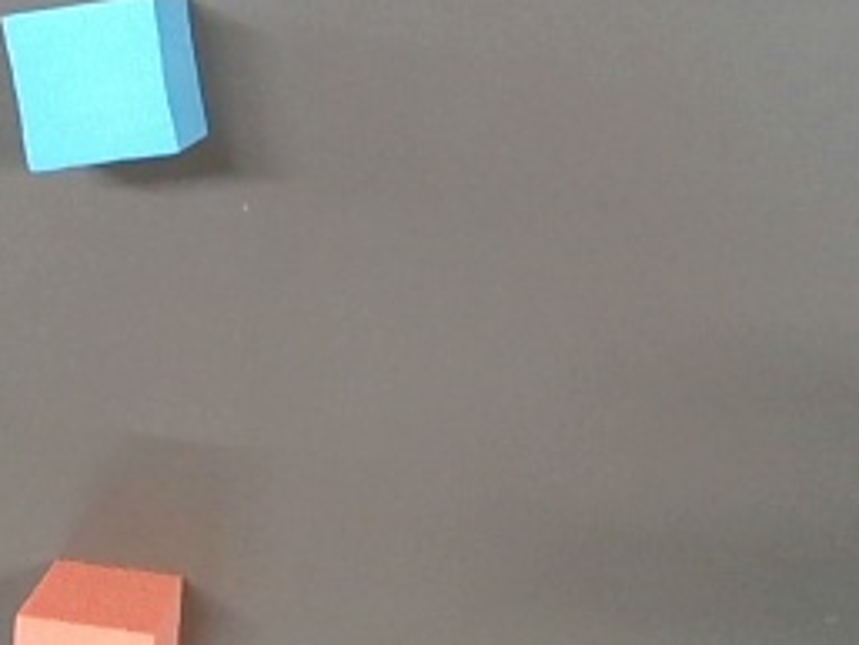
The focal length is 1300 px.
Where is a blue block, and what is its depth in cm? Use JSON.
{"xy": [108, 71], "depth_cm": 47.7}
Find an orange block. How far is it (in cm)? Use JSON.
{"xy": [91, 626], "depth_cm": 54.5}
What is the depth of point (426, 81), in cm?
53.6
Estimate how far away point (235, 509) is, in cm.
58.4
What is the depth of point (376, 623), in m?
0.592
